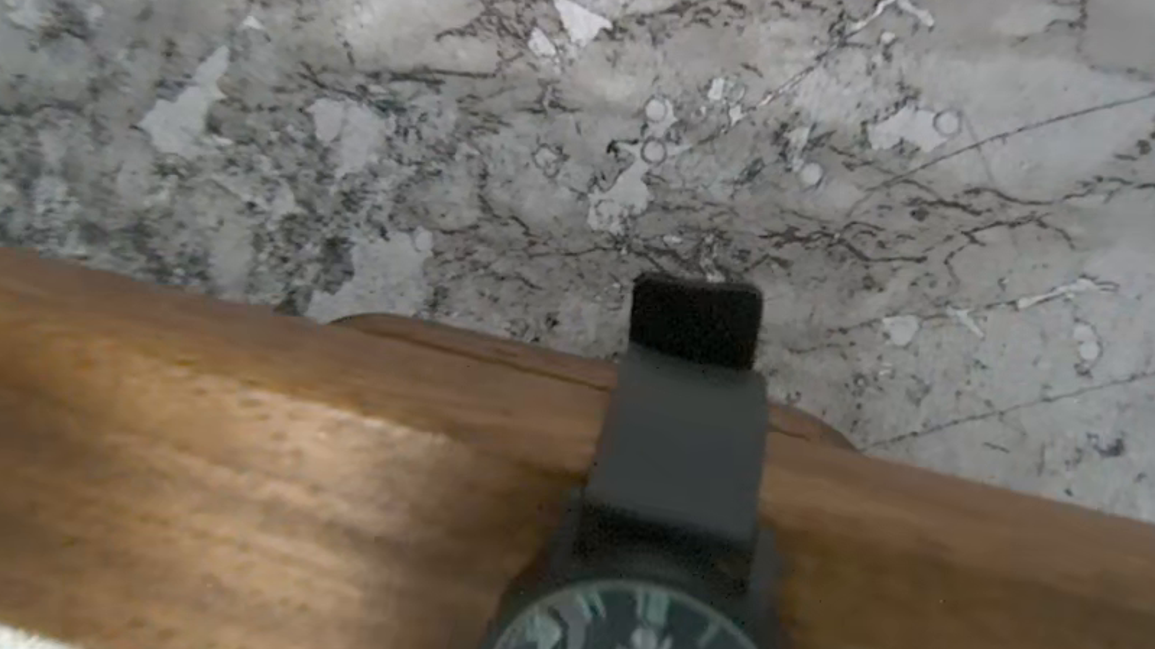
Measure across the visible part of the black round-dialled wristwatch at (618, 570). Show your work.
Physical size ≈ 3.2 cm
Endpoints: (511, 582), (776, 554)
Size in the image = √((776 − 511)² + (582 − 554)²) = 266 px
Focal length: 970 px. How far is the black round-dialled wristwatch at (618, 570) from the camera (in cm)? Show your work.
Distance from the camera = focal length × physical size ÷ size in the image = 970 × 3.2 ÷ 266 = 11.7 cm
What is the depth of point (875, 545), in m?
0.118
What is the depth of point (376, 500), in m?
0.126
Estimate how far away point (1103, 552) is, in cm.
11.9
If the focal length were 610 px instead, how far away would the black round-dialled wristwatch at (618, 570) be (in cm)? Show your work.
Distance from the camera = focal length × physical size ÷ size in the image = 610 × 3.2 ÷ 266 = 7.3 cm
